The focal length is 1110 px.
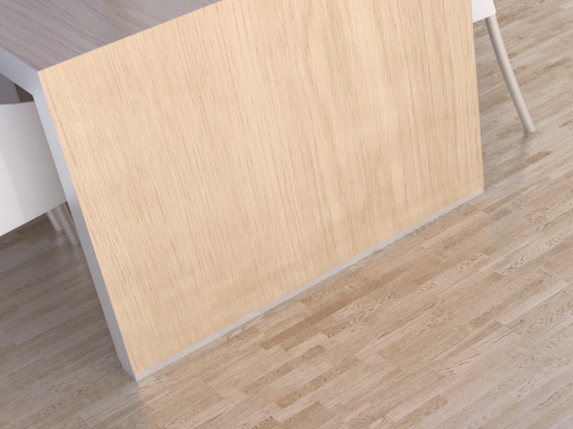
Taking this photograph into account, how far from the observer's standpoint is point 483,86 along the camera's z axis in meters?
3.26

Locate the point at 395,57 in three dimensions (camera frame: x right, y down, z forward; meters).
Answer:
(0.24, -0.34, 2.44)

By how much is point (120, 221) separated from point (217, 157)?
0.24 metres

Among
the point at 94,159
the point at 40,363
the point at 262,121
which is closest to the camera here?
the point at 94,159

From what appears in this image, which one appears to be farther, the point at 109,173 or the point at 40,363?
the point at 40,363

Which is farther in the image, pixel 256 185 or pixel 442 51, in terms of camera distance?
pixel 442 51

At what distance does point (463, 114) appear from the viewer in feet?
8.60

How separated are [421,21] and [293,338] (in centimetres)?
75

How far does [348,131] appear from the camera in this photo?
2.43 m

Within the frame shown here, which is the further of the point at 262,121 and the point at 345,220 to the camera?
the point at 345,220

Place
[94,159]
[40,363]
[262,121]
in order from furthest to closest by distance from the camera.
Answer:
1. [40,363]
2. [262,121]
3. [94,159]

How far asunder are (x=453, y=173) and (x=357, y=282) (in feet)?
1.25

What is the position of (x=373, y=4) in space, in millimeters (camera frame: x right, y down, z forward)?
(185, -440, 2347)

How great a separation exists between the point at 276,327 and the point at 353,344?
19cm

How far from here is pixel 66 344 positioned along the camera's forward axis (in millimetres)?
2505

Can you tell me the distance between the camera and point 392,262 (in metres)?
2.57

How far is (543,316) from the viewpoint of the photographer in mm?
2312

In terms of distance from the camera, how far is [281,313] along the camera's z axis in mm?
2472

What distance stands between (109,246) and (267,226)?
1.22 feet

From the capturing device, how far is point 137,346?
2.32m

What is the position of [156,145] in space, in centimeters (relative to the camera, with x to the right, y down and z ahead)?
(-25, -13, 217)

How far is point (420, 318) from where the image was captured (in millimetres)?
2374

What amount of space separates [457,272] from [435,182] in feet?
0.86
